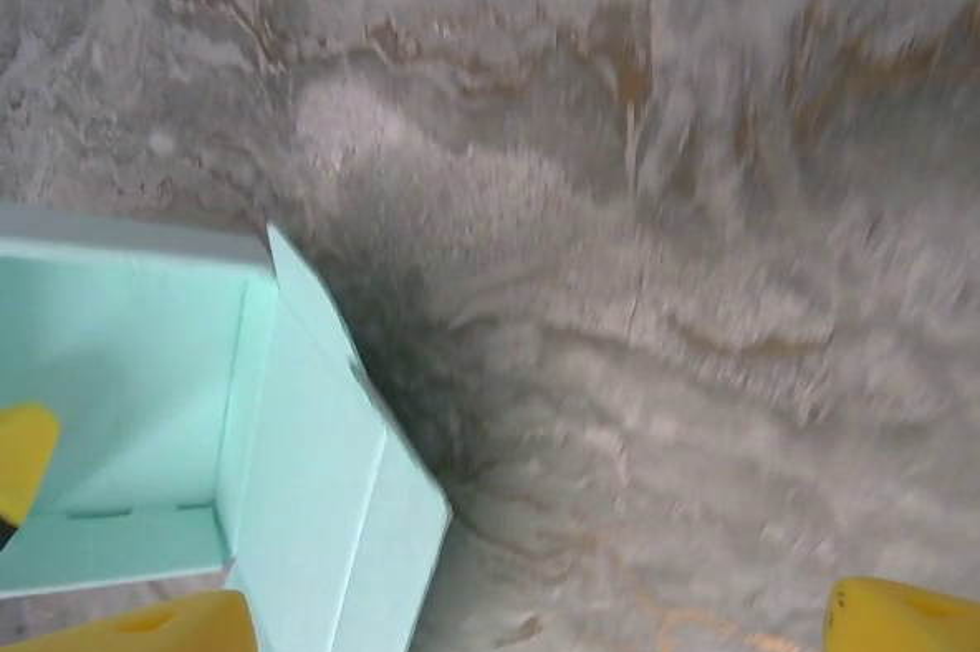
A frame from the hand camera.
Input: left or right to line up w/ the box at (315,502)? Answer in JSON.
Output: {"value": "left"}
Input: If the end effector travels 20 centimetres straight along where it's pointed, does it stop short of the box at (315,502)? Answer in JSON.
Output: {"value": false}
